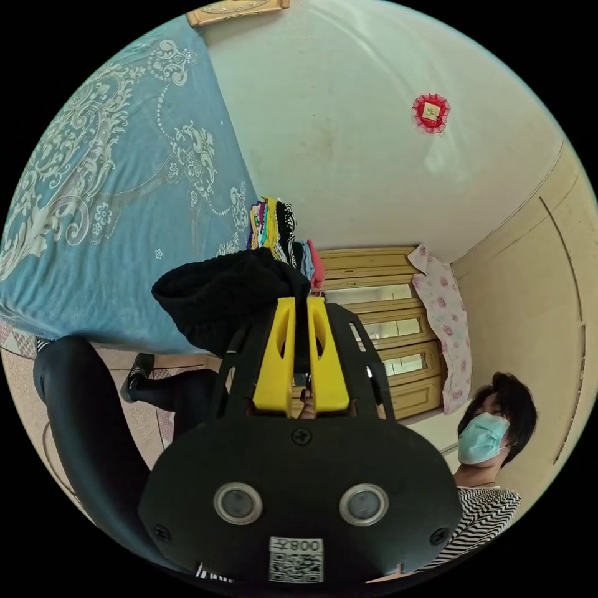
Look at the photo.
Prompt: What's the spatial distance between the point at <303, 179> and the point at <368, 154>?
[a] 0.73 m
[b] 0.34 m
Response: a

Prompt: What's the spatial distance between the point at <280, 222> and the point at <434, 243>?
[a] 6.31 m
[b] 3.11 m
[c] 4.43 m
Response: b

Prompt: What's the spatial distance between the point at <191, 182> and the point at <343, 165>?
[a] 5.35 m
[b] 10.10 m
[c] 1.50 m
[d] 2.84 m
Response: c

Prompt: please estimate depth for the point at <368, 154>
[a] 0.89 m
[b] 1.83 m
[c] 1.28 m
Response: c

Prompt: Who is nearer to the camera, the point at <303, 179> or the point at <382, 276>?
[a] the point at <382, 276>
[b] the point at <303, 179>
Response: b

